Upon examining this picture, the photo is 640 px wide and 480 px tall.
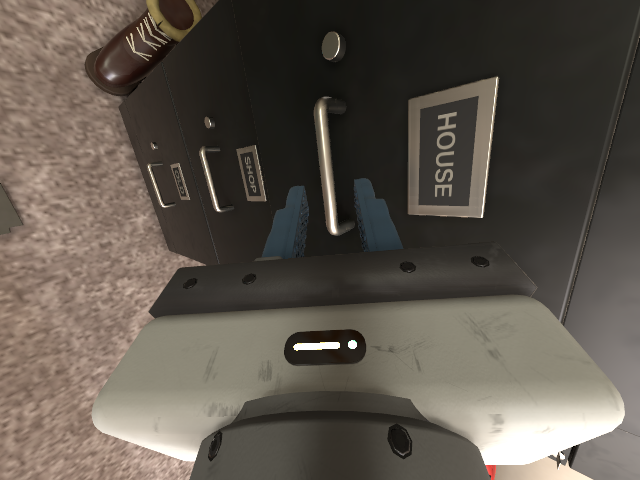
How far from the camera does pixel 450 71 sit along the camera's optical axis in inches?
5.78

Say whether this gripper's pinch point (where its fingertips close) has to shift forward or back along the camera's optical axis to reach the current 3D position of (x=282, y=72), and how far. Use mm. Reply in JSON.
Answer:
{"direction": "forward", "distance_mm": 66}

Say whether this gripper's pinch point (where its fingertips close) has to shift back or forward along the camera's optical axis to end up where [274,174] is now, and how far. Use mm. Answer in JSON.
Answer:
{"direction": "forward", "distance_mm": 120}

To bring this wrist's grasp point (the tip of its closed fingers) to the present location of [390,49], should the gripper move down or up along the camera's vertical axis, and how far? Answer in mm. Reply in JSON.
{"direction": "up", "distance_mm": 104}

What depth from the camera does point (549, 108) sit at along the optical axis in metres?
0.126

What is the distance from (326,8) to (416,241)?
0.200 meters

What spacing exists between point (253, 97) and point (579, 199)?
29.3 cm

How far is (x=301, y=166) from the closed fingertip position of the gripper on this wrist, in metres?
0.105

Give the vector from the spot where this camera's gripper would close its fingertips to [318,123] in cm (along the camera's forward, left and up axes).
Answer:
(1.8, 0.8, 5.9)

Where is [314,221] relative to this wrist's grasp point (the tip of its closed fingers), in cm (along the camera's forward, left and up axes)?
(10.3, 1.4, -1.0)

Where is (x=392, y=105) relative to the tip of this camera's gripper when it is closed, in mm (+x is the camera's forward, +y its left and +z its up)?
(14, -48, 71)

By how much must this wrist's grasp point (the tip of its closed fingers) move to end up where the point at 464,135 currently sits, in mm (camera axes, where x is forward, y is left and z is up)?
(-10, -87, 37)

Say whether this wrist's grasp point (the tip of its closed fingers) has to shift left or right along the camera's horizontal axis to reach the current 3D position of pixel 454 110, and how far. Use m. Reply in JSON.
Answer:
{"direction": "right", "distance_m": 0.080}

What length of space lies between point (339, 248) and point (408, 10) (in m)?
0.193

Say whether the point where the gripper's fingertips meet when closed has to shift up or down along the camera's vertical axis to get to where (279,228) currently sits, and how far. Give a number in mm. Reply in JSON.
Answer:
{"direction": "down", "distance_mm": 25}

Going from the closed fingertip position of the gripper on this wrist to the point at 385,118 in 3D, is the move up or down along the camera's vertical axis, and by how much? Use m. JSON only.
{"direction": "up", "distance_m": 0.064}

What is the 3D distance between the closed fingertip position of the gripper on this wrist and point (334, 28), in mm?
138

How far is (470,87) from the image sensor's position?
0.142m

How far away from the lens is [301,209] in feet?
0.449

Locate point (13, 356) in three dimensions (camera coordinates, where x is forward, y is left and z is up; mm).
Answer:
(572, 761, -289)
